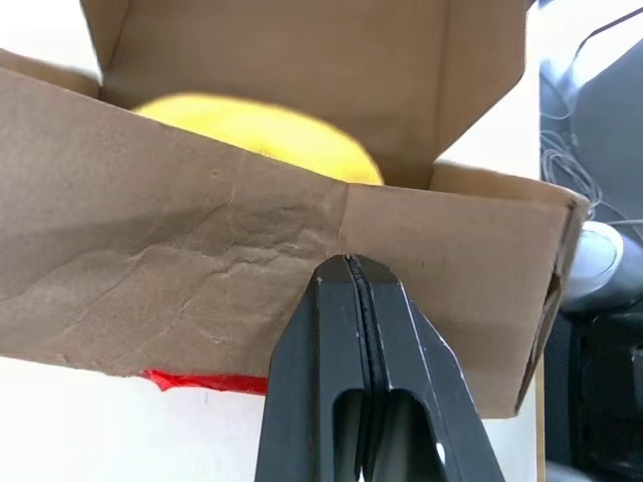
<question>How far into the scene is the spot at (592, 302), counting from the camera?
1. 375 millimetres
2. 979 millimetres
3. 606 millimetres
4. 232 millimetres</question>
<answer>1</answer>
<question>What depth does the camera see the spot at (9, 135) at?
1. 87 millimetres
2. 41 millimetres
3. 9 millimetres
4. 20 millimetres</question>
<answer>1</answer>
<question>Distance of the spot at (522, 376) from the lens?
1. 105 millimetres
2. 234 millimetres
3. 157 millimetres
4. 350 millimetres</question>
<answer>1</answer>
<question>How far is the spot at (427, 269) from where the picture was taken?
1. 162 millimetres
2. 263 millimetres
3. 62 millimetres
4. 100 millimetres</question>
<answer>4</answer>
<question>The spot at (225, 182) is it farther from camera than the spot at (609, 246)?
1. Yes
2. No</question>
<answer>2</answer>
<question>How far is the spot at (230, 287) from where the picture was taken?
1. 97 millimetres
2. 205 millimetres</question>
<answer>1</answer>
